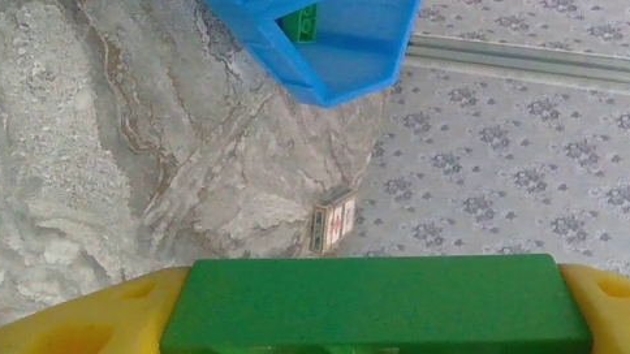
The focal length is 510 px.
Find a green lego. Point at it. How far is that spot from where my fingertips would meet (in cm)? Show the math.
Where the fingertips would meet: pixel (371, 297), depth ≈ 9.3 cm
Green lego: pixel (464, 335), depth ≈ 7.3 cm
Ahead = object depth - fingertip depth = 7.3 - 9.3 = -2.0 cm
Right of the fingertips ≈ 1.3 cm
Down from the fingertips ≈ -0.2 cm
Distance = √(ahead² + right² + down²) = √((-2.0)² + 1.3² + (-0.2)²) = 2.4 cm
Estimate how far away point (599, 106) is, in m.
0.773
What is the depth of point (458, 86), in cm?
85.7
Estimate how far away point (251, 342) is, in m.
0.072
